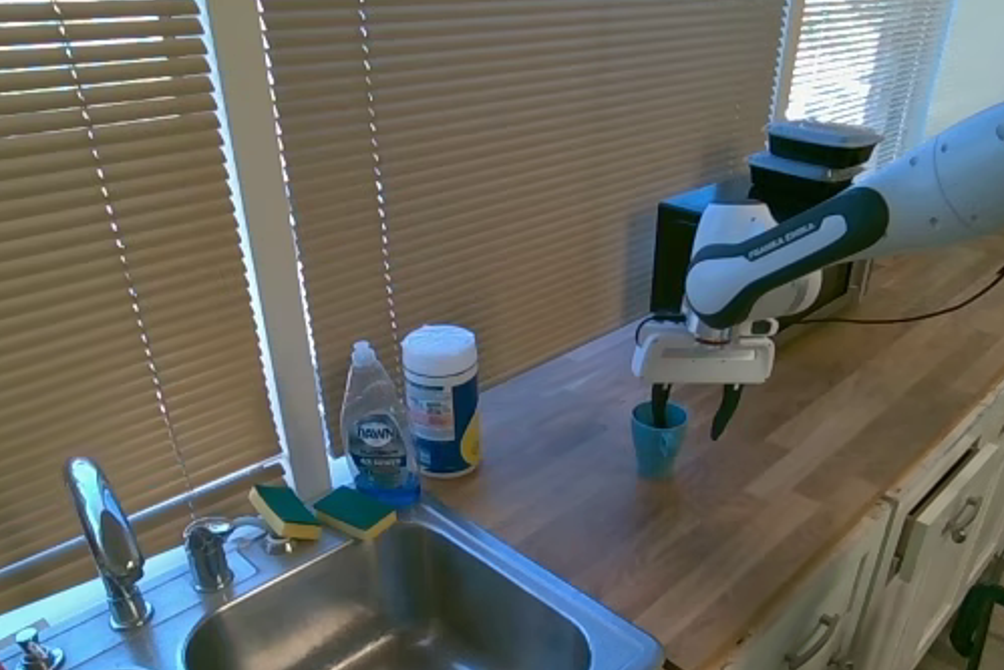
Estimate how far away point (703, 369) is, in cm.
112.3
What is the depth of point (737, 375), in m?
1.135
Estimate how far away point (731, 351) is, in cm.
111.8
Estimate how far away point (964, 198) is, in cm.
73.9
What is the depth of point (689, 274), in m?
0.951
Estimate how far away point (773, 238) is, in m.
0.862
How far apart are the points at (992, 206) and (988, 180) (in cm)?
2.6
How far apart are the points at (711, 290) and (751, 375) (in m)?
0.254
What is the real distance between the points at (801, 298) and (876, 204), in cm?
19.7
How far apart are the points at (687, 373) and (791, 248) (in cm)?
30.0
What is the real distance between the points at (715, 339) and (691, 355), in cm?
4.1
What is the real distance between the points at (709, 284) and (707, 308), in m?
0.028
